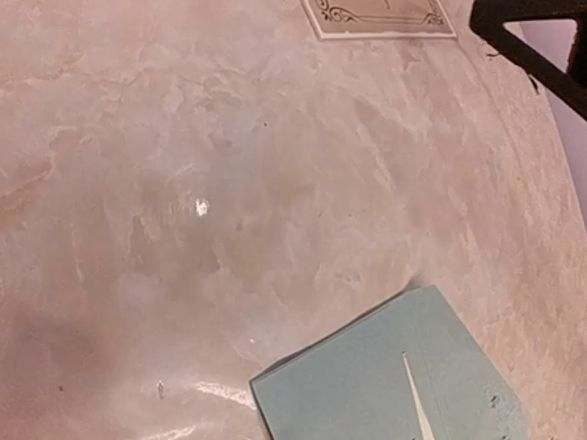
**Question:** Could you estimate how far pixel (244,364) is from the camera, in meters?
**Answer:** 0.18m

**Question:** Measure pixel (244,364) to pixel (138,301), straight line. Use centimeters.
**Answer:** 5cm

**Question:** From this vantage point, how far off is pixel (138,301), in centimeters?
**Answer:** 16cm

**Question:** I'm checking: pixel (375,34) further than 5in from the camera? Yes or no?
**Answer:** Yes

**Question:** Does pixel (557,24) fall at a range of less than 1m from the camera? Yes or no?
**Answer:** Yes

